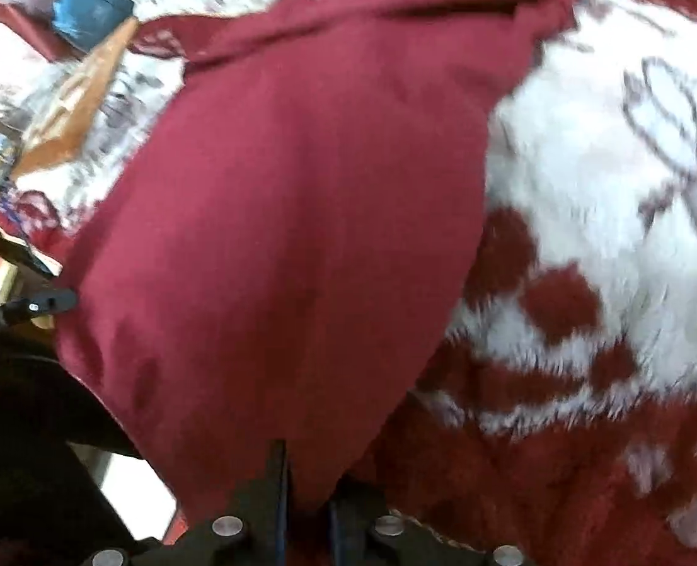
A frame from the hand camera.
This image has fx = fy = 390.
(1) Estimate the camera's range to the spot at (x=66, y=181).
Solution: From where the picture was taken, the spot at (x=66, y=181) is about 0.472 m away.
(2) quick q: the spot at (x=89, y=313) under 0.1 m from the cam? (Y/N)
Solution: N
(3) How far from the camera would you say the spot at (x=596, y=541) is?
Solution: The spot at (x=596, y=541) appears at a camera distance of 0.082 m.
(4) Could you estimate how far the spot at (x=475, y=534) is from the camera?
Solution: The spot at (x=475, y=534) appears at a camera distance of 0.099 m.
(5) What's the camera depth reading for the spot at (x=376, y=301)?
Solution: Looking through the camera, the spot at (x=376, y=301) is about 0.127 m away.
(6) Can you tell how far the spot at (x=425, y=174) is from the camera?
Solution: Relative to the camera, the spot at (x=425, y=174) sits at a depth of 0.140 m.
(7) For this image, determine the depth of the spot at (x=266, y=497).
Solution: The spot at (x=266, y=497) is at a depth of 0.080 m.
